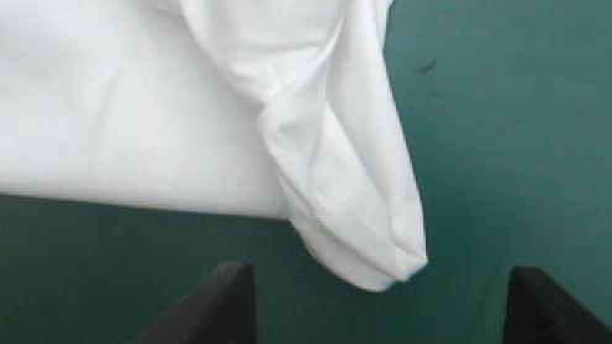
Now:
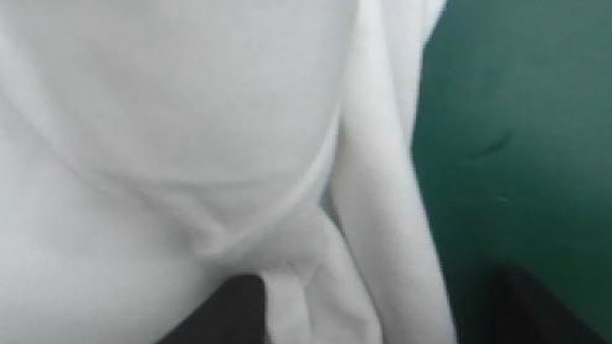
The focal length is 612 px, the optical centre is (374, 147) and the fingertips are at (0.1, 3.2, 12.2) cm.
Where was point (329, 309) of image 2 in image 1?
[332, 155]
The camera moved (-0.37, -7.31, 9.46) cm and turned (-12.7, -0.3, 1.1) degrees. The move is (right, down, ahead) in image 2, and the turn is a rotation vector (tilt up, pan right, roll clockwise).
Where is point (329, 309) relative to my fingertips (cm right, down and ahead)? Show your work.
Same point in image 1: (332, 155)
Lens distortion: small
Corrected for the turn = (332, 155) rotated by (12.7, 0.3, -1.1) degrees = (333, 18)
Parallax in y = 18 - 309 = -291 px
Pixels from centre = 18 - 147 = -129 px
Depth = (focal length · move down - pixels from centre · move ahead) / parallax = (612 · (-7.31) - (-129) · 9.46) / (-291) = (-4473.72 - (-1220.34)) / (-291) = -3253.38 / (-291) = 11.2 cm
Right of the camera = (x - centre x) · depth / focal length = (329 - 374) · 11.2 / 612 = -0.8 cm
Down from the camera = (y - centre y) · depth / focal length = (309 - 147) · 11.2 / 612 = 3.0 cm
From the fingertips = (right, down, depth) - fingertips = (-0.8, 3.0, 11.2) - (0.1, 3.2, 12.2) = (-0.9, -0.2, -1.0) cm
Would closing now pinch that exact spot? yes
